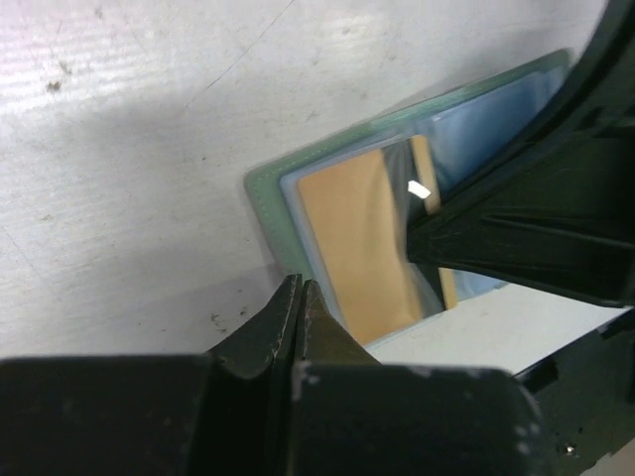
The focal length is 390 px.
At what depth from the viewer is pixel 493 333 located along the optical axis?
24.1 centimetres

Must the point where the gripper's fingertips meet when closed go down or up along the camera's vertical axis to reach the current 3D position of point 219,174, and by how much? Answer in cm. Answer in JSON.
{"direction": "up", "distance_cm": 4.2}

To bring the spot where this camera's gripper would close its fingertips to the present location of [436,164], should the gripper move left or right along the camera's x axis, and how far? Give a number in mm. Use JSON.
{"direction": "right", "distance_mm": 58}

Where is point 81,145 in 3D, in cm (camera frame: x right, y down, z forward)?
(-7.4, -3.1, 12.3)

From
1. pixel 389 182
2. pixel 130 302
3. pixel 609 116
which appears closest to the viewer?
pixel 609 116

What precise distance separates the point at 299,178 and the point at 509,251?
87mm

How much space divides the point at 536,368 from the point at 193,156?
0.276 metres

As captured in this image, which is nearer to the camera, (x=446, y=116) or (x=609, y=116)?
(x=609, y=116)

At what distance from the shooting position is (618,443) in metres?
0.366

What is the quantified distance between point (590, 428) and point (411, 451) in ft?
1.334

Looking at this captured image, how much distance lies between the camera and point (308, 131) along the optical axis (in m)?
0.154

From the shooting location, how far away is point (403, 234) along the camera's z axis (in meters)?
0.175

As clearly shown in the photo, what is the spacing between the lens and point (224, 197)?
147 mm

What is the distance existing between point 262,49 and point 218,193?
0.054 metres

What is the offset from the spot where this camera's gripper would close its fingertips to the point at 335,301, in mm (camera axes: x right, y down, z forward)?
(14, 10, 26)

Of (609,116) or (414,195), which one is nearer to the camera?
(609,116)

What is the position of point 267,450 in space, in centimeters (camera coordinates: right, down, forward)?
(-0.8, 3.5, 6.5)

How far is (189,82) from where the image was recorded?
131mm

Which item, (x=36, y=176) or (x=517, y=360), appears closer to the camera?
(x=36, y=176)

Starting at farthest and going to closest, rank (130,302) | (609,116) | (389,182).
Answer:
(389,182), (130,302), (609,116)

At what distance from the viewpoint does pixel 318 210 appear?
0.526 feet

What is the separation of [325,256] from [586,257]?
97mm

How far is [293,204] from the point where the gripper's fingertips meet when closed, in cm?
3.3

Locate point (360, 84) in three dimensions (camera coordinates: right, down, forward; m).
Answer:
(0.018, -0.064, 0.158)

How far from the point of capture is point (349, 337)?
9.0 centimetres

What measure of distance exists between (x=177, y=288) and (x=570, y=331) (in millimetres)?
275

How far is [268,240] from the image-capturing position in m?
0.159
